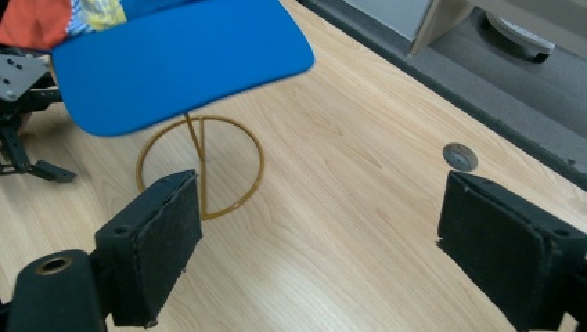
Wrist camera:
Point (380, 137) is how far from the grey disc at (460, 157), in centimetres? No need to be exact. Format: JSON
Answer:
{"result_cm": 12}
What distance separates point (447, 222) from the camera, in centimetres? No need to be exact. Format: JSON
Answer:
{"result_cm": 9}
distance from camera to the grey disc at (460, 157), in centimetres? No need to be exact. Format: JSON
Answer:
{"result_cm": 42}
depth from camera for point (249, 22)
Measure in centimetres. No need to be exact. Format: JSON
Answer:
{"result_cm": 16}
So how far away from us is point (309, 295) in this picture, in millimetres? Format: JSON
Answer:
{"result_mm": 308}
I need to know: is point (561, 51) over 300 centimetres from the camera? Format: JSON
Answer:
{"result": false}
